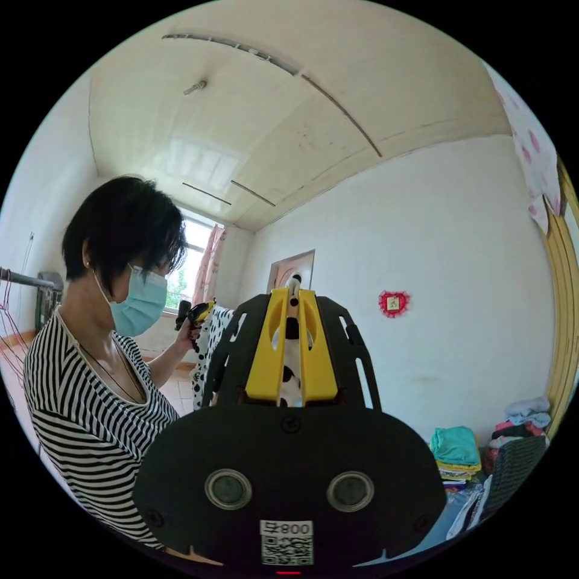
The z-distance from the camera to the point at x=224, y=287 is 4.4 m.
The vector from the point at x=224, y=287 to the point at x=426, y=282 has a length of 4.4 m.
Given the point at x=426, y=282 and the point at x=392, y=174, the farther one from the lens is the point at x=392, y=174.
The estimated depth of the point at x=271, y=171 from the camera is 2.5 m.
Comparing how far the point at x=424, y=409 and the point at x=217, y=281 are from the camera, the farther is the point at x=217, y=281.
